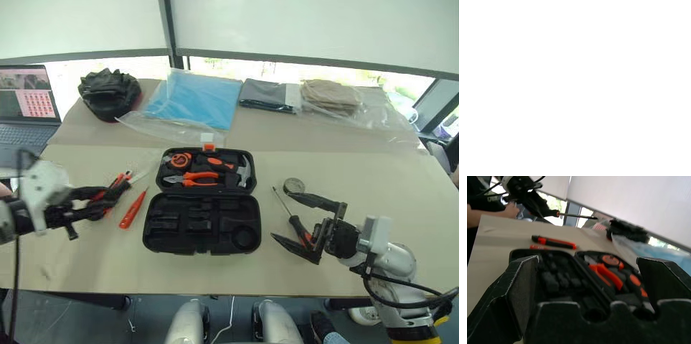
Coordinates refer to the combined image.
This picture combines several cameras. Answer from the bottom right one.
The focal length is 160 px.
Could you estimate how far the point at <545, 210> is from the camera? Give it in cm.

38.2 cm.

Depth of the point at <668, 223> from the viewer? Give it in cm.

About 91.8 cm from the camera.

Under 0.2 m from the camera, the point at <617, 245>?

no

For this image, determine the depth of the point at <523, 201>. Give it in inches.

The camera is 13.9 in from the point at <523, 201>.

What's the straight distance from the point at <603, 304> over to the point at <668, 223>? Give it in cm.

I get 86.2 cm.

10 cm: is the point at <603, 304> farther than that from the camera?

yes

